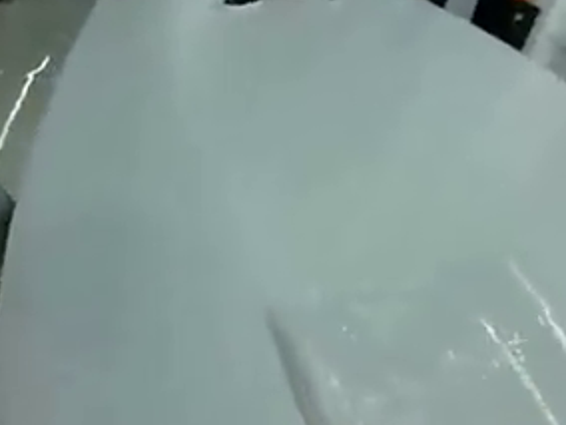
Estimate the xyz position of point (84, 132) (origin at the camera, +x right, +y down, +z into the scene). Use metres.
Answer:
(-0.194, -0.077, 0.370)

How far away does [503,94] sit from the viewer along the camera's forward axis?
679 millimetres

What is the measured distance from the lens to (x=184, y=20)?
0.684m

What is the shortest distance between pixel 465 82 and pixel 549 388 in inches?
23.26

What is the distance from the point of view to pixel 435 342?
24.2 cm

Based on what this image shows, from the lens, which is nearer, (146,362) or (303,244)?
(146,362)

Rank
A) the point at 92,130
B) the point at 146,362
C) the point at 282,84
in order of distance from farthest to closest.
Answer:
the point at 282,84 > the point at 92,130 > the point at 146,362

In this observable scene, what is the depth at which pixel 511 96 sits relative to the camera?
682 mm

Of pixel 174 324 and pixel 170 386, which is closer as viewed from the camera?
pixel 170 386

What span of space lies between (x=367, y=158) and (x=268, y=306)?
20.6 cm

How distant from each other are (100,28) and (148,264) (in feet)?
1.785

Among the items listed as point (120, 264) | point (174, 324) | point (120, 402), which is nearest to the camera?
point (120, 402)

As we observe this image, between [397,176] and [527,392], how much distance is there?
23.0 cm

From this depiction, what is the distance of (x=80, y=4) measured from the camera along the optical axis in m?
3.962

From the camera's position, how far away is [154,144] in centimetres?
36.8

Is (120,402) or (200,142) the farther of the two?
(200,142)

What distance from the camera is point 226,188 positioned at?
332 millimetres

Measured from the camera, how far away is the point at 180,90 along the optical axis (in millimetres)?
459

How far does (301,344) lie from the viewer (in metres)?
0.232

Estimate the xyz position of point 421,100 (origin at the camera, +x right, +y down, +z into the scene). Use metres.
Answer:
(0.187, -0.159, 0.551)

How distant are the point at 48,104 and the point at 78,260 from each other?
9.73 inches

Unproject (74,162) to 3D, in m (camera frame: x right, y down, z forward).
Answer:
(-0.183, -0.045, 0.333)

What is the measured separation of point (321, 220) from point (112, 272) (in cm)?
15.8
